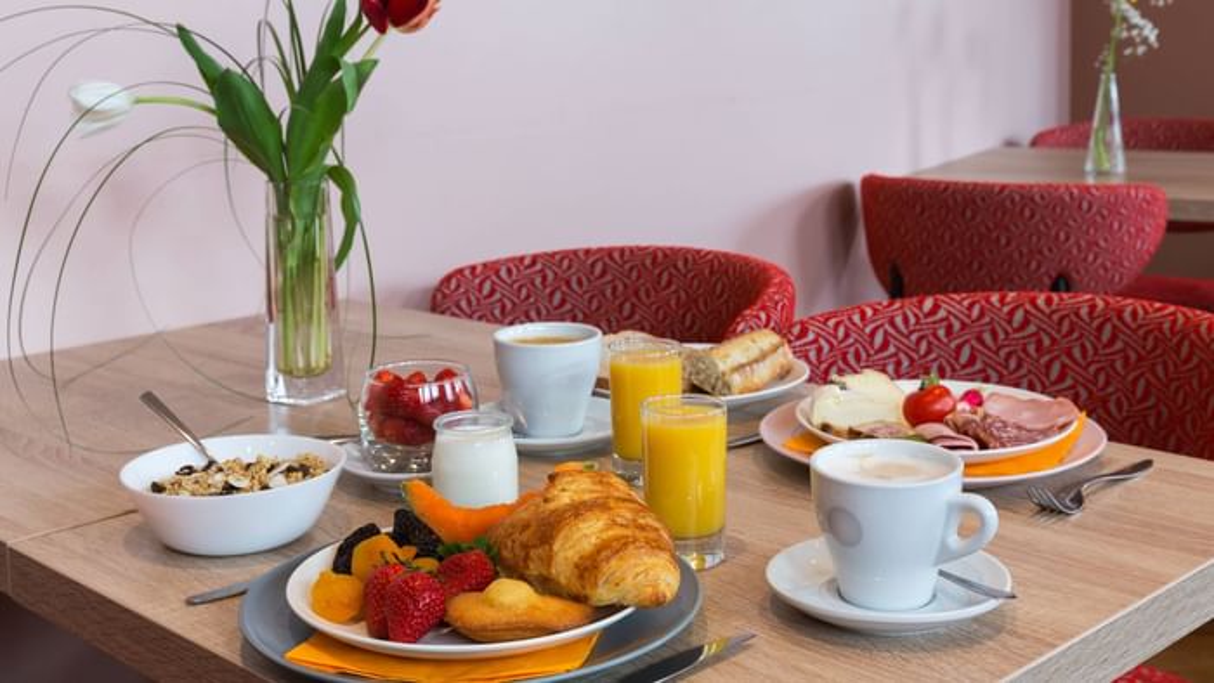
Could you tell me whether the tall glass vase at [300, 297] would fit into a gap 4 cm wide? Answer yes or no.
no
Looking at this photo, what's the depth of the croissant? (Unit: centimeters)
140 cm
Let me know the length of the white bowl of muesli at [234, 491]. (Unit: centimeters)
14 cm
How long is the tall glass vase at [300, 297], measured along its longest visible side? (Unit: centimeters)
19 cm
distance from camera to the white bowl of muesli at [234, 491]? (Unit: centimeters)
159 cm
